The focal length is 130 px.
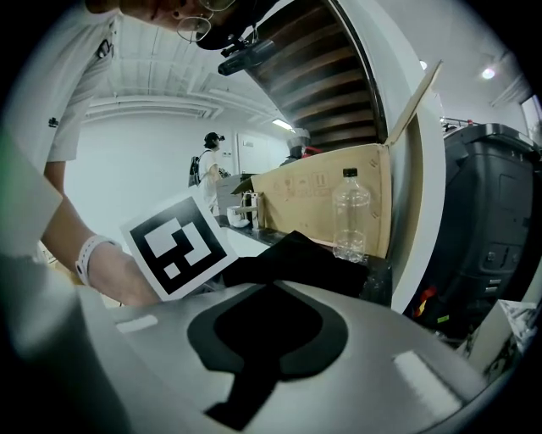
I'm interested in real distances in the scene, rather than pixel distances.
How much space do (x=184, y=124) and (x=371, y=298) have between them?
3096 millimetres

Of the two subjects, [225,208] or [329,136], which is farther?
[329,136]

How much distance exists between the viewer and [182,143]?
191.7cm

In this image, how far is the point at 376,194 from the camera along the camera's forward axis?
244 mm

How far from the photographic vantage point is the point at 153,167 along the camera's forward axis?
5.540 ft

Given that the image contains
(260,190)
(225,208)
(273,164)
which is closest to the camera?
(260,190)

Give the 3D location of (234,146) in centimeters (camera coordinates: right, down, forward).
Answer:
(-79.0, -156.3, 258.1)

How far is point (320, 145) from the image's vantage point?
2059 mm

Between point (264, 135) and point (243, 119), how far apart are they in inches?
27.14

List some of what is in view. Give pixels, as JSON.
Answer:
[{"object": "dark bin", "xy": [491, 221]}, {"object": "black bag", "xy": [296, 258]}]

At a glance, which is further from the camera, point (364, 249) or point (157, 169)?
point (157, 169)

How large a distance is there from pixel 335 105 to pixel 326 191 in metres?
1.796

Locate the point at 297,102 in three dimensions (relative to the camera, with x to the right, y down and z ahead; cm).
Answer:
(39.3, -160.5, 143.9)

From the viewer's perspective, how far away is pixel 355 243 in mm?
275

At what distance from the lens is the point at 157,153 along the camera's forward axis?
1.674 m

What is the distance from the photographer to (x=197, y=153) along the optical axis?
7.014 feet

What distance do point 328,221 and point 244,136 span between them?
3075mm

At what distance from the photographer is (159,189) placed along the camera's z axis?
1.818 metres
